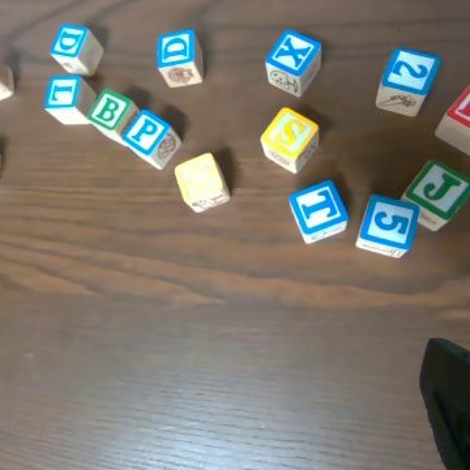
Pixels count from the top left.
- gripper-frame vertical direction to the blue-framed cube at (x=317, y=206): down
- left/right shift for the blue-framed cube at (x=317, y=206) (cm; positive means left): -8
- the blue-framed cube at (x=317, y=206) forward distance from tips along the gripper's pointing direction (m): 0.19
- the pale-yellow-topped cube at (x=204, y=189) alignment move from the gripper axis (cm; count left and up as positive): (-1, -3)
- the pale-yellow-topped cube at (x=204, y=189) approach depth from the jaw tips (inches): 9
